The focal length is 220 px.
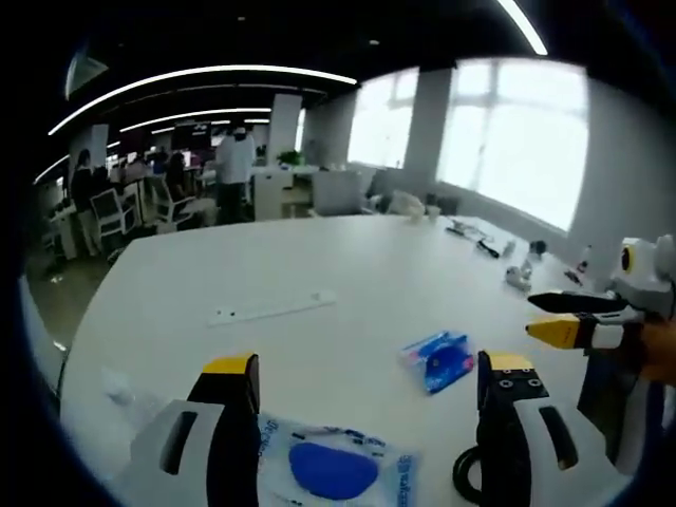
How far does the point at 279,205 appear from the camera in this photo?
3.04 metres

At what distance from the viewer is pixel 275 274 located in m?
0.57

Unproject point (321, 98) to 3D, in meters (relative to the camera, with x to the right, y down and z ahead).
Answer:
(-1.026, -4.394, 4.889)

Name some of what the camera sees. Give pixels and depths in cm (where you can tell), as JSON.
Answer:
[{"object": "desk", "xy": [316, 264], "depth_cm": 65.5}, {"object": "windows", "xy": [518, 137]}, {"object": "blue packet", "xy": [438, 358], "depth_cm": 36.4}]

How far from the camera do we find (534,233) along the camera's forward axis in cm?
167.0

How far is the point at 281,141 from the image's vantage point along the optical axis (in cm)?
487.6

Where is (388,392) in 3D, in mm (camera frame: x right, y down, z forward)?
(46, 211, 312)

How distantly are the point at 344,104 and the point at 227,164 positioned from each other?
354.3 cm

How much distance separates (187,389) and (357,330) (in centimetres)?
34.6

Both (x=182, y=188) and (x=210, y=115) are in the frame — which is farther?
(x=210, y=115)

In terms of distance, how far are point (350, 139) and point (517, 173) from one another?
11.727 feet

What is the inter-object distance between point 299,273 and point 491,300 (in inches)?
22.72

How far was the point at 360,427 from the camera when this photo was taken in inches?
9.92

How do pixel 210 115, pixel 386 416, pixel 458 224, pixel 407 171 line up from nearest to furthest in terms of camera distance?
pixel 386 416
pixel 458 224
pixel 407 171
pixel 210 115

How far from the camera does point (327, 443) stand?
0.22 metres

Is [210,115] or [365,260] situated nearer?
[365,260]

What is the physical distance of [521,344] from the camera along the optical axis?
0.42 m

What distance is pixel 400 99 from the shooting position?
289.6 cm
